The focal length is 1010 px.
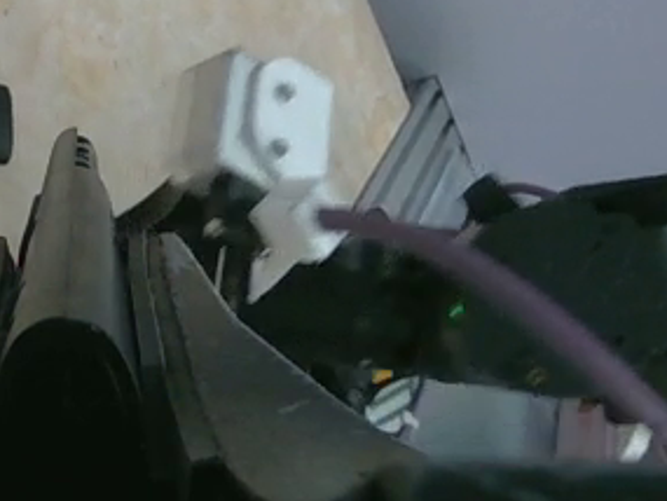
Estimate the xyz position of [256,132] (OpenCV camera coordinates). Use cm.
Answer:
(-2.3, -3.5, 30.0)

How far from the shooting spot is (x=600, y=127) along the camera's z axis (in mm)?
949

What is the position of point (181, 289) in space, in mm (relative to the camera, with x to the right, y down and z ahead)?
(-18, 5, 119)

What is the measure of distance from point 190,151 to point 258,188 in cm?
2.4

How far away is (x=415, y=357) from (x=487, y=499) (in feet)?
1.109

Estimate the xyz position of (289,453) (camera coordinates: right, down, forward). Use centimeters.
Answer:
(-0.4, 1.5, 7.8)

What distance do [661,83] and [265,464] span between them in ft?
2.918

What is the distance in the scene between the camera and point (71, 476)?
0.092 meters

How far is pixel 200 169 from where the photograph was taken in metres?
0.295

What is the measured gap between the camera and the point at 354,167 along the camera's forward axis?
0.794 meters

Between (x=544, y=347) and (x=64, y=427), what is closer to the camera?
(x=64, y=427)

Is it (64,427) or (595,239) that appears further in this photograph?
(595,239)

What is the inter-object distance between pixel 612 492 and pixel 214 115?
0.265 meters

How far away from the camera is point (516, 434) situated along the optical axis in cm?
93.7

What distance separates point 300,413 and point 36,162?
1.379ft

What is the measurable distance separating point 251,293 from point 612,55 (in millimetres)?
632

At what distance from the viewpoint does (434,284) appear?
1.143 feet

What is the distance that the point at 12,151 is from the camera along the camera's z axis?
46.6cm

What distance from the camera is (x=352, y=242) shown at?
0.376 meters

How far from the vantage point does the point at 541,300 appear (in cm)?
31.0
